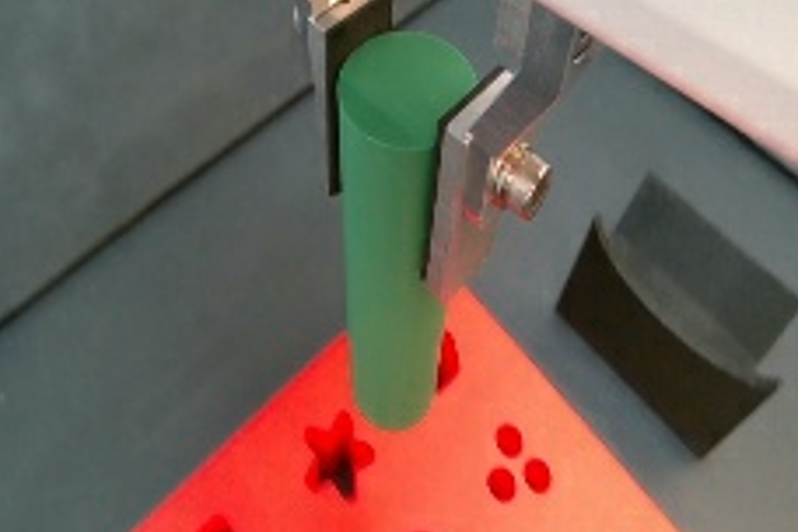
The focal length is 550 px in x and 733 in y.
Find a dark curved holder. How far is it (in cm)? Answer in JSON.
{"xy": [698, 306], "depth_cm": 38.8}
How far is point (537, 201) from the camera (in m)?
0.11
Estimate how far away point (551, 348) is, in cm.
37.8
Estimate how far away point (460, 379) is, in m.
0.31
